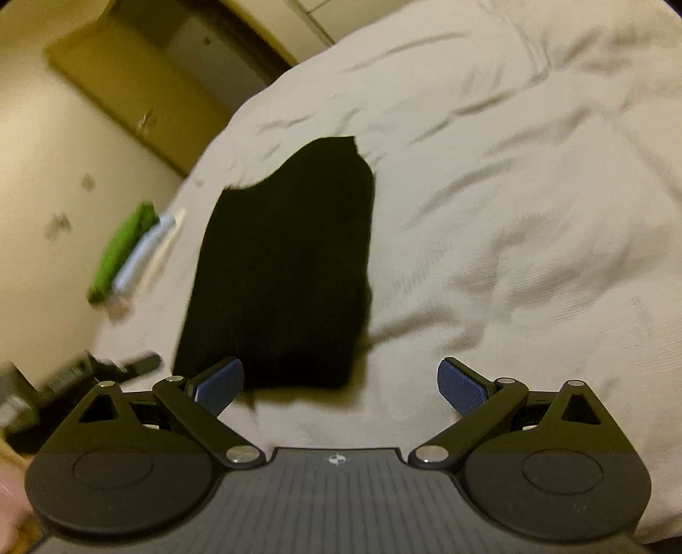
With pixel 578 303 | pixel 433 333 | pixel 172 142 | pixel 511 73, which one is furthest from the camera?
pixel 172 142

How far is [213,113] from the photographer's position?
216.7 centimetres

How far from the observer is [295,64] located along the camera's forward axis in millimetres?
1878

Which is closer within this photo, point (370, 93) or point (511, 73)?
point (511, 73)

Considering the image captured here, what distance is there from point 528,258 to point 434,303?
70 mm

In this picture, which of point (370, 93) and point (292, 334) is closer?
point (292, 334)

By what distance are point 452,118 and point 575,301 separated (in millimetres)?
295

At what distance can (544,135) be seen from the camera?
0.224 metres

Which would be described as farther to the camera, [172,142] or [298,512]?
[172,142]

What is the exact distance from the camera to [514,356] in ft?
0.527

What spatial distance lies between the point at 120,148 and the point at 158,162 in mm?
319

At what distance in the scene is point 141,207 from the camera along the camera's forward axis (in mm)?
704

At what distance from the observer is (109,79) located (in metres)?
1.383

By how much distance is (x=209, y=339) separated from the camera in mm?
272

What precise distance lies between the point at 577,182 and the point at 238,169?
2.311ft

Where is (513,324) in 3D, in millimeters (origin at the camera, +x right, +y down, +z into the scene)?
(102, 20, 168)

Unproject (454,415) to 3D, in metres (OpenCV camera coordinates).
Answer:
(0.065, 0.071, 0.166)

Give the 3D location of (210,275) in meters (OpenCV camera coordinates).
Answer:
(-0.141, -0.018, 0.322)

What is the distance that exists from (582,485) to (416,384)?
15.2 centimetres

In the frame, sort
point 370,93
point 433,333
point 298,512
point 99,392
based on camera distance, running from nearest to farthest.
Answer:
point 298,512, point 99,392, point 433,333, point 370,93

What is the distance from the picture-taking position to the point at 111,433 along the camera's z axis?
0.173ft

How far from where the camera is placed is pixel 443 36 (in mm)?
490

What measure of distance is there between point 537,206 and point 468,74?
33.1cm
